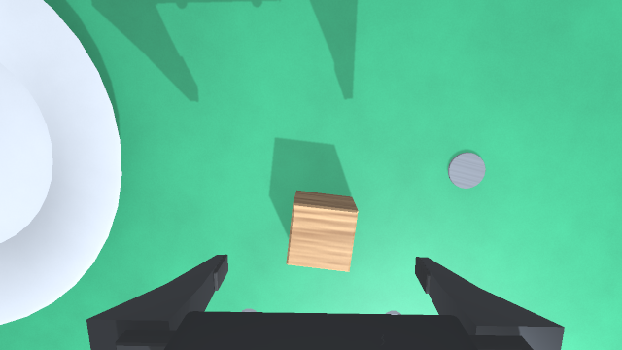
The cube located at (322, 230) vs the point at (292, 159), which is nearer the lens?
The cube located at (322, 230)
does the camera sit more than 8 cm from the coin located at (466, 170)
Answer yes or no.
Yes
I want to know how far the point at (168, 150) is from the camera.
20.8 cm
